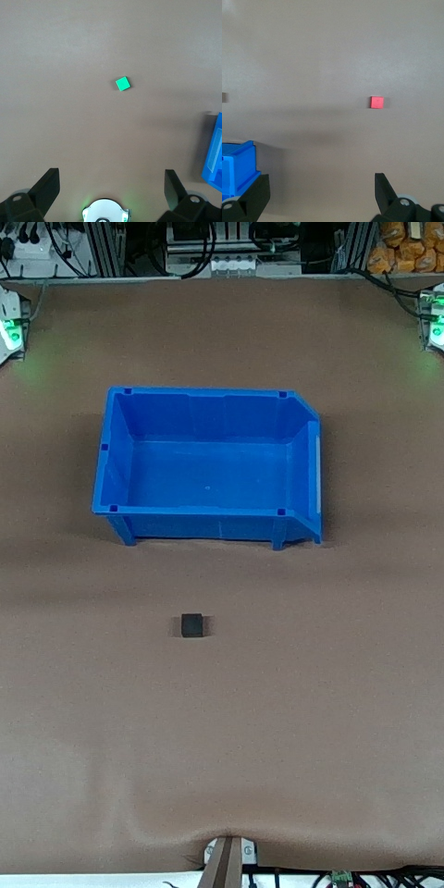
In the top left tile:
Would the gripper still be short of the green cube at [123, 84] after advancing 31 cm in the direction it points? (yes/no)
Yes

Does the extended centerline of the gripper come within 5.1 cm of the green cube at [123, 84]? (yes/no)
No

